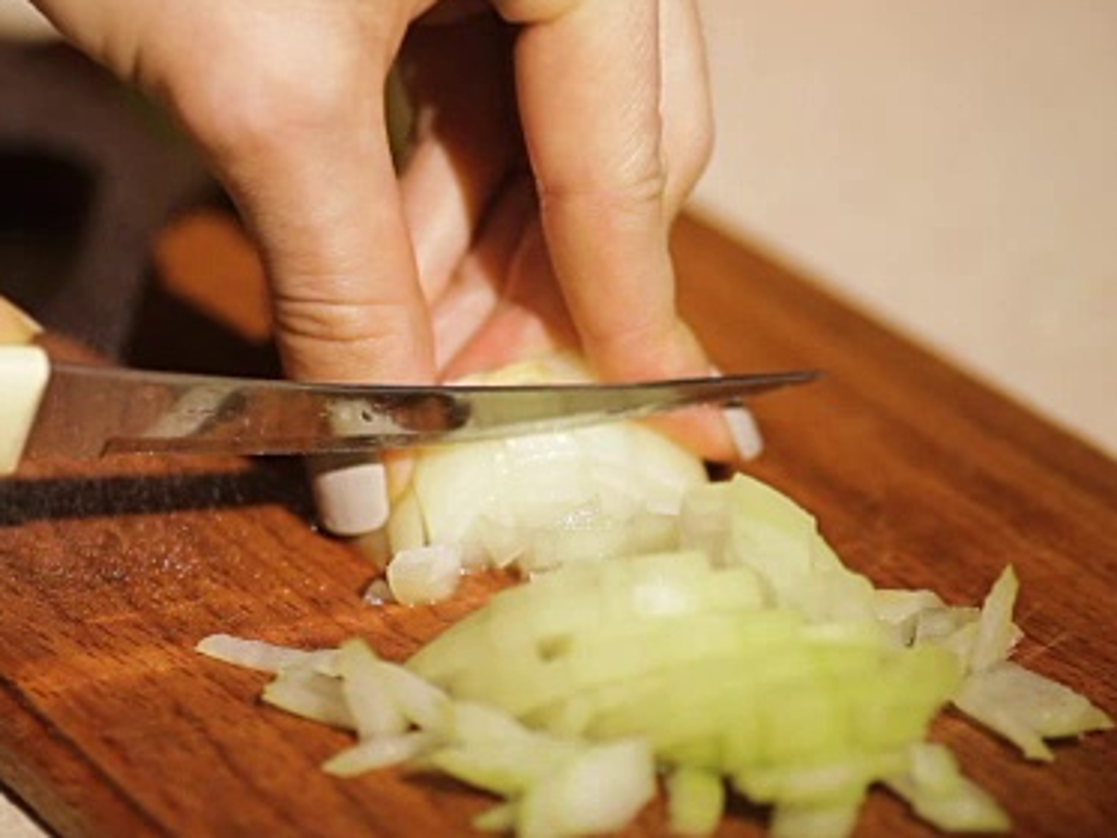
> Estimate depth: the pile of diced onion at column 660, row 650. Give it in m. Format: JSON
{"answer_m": 0.398}
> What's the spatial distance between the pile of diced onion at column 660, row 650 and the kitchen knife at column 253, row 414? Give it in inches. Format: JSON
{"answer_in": 2.8}
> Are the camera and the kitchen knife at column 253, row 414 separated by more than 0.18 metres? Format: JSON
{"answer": true}
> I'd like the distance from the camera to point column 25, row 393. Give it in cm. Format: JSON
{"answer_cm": 38.6}
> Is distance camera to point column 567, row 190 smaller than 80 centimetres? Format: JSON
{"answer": true}
